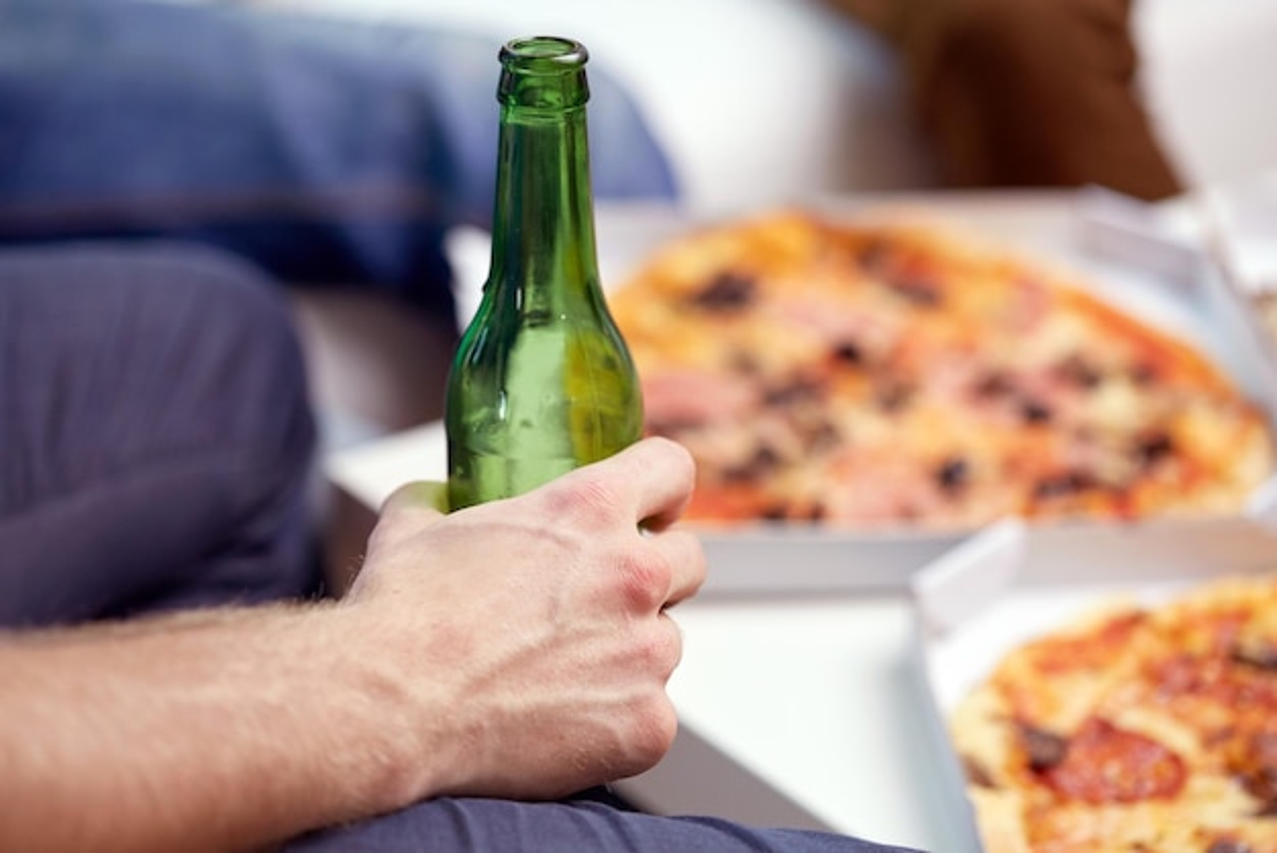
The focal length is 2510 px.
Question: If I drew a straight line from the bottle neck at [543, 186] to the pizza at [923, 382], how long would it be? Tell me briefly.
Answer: Close to 51.6 cm.

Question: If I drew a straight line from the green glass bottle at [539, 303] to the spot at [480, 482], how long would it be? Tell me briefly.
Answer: Close to 6.7 cm.

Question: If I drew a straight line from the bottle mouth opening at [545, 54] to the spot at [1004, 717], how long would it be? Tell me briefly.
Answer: Close to 33.9 cm.

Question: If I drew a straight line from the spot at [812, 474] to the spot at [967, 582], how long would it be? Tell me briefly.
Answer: Close to 16.4 cm.

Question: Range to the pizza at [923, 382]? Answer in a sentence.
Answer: Its depth is about 123.9 cm.

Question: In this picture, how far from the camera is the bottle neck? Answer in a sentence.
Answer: It's roughly 75.4 cm from the lens.

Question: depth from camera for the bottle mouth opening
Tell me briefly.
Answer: Roughly 75.5 cm.

